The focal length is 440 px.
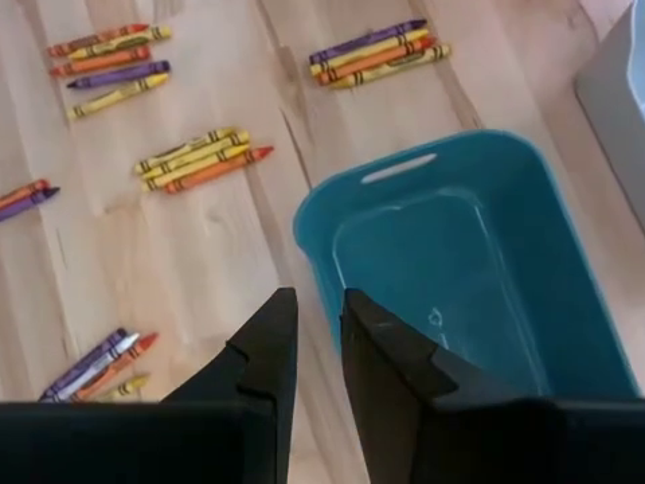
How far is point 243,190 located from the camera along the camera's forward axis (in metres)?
0.338

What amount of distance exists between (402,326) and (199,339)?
27.4 centimetres

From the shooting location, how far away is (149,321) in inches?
13.14

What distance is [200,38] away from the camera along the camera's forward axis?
0.352 meters

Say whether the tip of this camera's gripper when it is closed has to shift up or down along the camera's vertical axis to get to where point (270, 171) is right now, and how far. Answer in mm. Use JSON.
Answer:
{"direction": "up", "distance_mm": 73}

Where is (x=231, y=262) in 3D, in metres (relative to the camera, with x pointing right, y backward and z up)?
(-0.071, -0.334, -0.016)

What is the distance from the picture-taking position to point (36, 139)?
354 millimetres

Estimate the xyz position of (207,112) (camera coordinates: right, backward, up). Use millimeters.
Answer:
(-93, -346, 105)

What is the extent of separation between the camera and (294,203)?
0.335 m

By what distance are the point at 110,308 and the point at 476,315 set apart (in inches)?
10.90

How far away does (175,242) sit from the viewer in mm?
338

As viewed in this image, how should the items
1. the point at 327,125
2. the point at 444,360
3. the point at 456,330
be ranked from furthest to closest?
the point at 327,125 → the point at 456,330 → the point at 444,360

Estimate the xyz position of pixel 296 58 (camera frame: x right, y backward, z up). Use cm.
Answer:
(-2.1, -34.5, 14.5)

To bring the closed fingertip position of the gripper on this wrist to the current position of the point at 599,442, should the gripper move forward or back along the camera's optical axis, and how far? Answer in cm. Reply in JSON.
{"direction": "back", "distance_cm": 7.3}

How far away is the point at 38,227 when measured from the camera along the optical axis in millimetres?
347

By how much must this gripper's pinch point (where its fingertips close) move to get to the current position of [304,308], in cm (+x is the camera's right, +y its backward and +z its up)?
(-1.5, -21.8, -3.1)

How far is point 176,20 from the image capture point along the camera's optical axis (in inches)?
13.97

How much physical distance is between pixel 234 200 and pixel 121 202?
3.74 inches

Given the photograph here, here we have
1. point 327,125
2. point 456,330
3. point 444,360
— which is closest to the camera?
point 444,360

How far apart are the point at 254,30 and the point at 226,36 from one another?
2.4 centimetres

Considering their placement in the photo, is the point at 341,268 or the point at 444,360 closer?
the point at 444,360

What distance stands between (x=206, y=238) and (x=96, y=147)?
125 mm

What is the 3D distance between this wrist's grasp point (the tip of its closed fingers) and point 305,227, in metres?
0.155

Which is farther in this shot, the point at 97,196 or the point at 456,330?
the point at 97,196

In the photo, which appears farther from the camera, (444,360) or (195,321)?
(195,321)

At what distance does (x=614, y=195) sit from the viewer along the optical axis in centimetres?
31.9

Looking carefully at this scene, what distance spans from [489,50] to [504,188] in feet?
0.392
